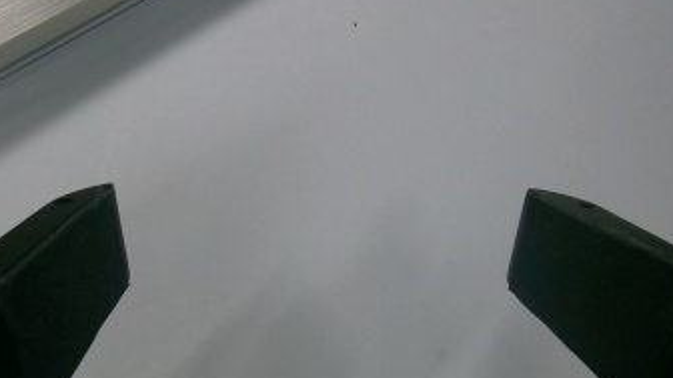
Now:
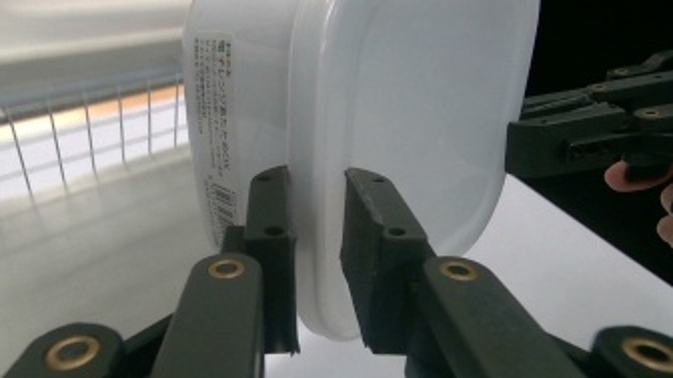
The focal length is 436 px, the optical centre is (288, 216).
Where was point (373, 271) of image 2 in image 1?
on the gripper
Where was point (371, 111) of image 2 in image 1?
out of view
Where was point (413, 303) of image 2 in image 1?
on the gripper
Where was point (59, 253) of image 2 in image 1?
out of view
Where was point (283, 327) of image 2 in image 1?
on the gripper
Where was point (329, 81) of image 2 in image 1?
out of view
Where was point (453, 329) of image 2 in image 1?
on the gripper
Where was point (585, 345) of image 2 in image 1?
out of view
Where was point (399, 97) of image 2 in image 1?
out of view
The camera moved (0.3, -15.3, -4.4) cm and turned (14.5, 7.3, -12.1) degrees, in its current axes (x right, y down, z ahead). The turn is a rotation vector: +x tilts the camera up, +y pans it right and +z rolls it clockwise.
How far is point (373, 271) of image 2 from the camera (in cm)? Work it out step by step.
In image 1: it moves with the camera, so can't triangulate
Estimated depth: about 8.6 cm
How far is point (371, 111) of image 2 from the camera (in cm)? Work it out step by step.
In image 1: out of view, so can't triangulate
Estimated depth: about 14.0 cm
